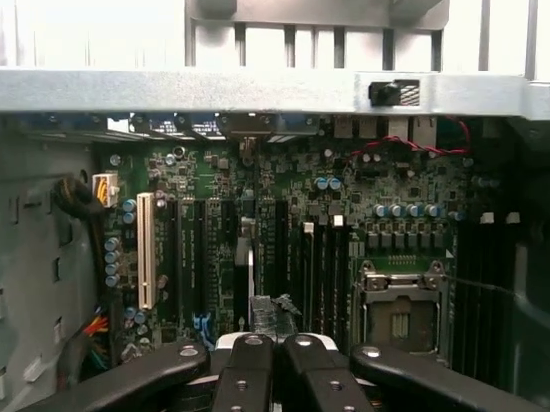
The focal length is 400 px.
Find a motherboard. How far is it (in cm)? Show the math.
Location: (335, 223)
Edge pixels: (104, 243), (454, 235)
Size in the image = √((454 - 104)² + (243 - 235)²) = 350 px
Real size ≈ 27.0 cm
Distance from the camera = focal length · real size / size in the image = 400 · 27.0 / 350 = 30.9 cm
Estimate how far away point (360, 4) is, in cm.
31.0
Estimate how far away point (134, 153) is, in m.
0.297
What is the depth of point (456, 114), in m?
0.152
